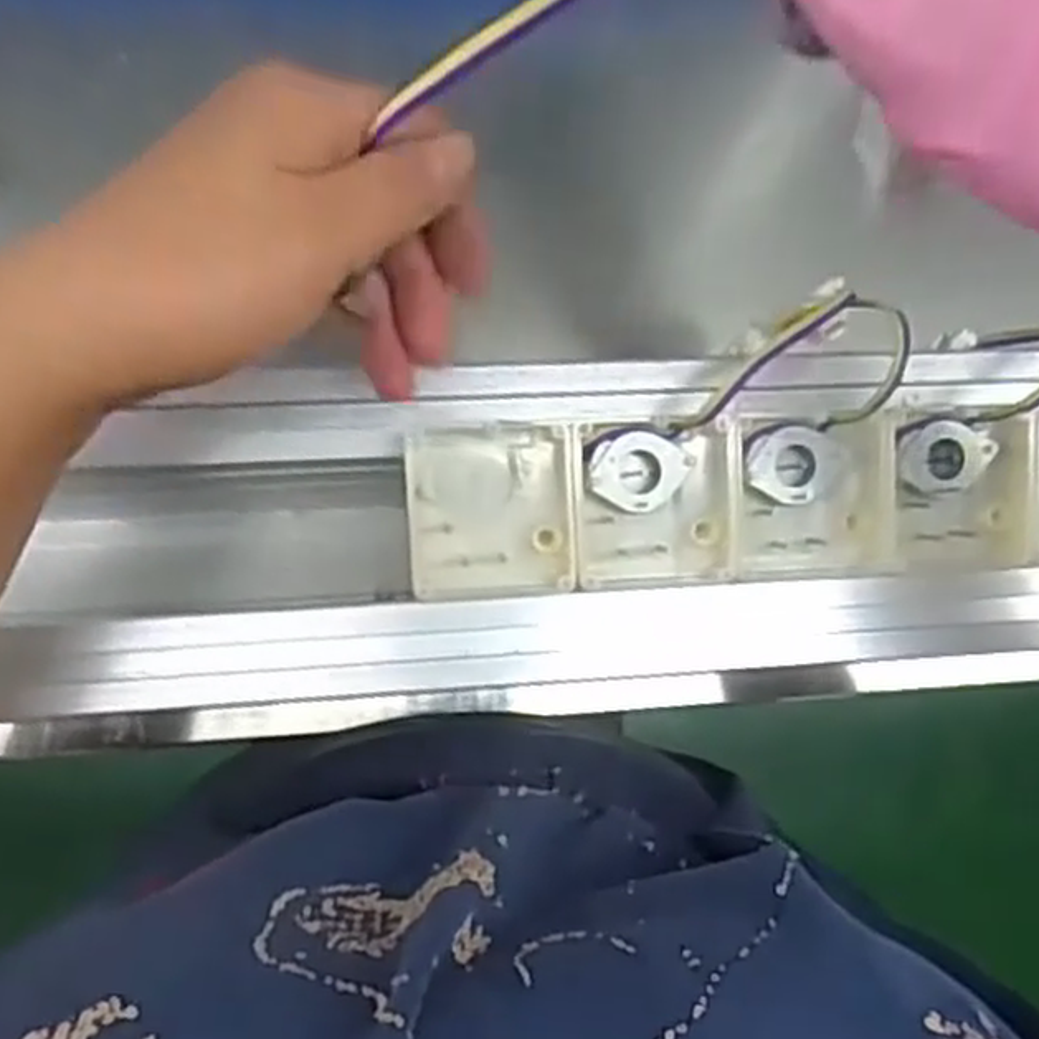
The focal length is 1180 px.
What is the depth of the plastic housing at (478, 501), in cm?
36.8
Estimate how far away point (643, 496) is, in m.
0.364
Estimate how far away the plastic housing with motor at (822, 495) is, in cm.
38.1
